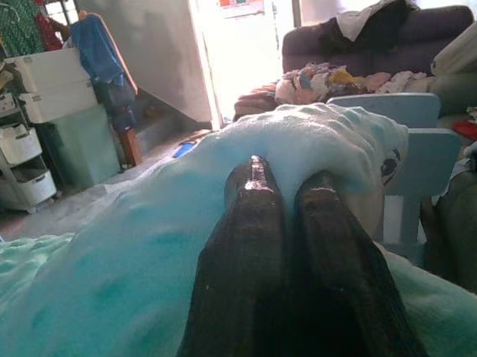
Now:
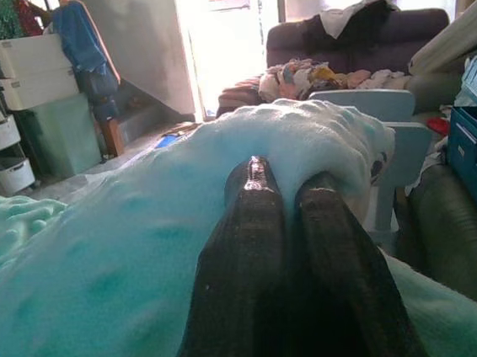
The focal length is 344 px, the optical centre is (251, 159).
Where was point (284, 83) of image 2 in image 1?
[301, 89]
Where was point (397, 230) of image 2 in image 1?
[424, 242]
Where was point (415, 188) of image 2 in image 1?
[443, 197]
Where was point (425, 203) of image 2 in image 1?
[454, 213]
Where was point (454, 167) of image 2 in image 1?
out of view
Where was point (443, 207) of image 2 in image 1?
[476, 218]
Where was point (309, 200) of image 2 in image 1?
on the gripper
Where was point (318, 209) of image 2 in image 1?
on the gripper
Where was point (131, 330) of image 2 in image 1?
on the gripper
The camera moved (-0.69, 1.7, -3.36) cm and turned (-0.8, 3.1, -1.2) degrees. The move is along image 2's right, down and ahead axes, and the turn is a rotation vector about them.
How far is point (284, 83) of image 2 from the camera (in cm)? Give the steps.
Match in image 1: (301, 89)
Lens distortion: small
With the camera's turn undone = (301, 89) rotated by (0.8, -3.1, 1.2) degrees = (284, 85)
Parallax in y = 85 - 83 = 2 px, too small to triangulate
Depth by eye ≈ 198.1 cm
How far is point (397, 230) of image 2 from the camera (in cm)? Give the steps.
Match in image 1: (424, 242)
Lens distortion: small
With the camera's turn undone = (424, 242) rotated by (0.8, -3.1, 1.2) degrees = (399, 238)
Parallax in y = 238 - 230 = 8 px, too small to triangulate
Depth by eye ≈ 104.6 cm
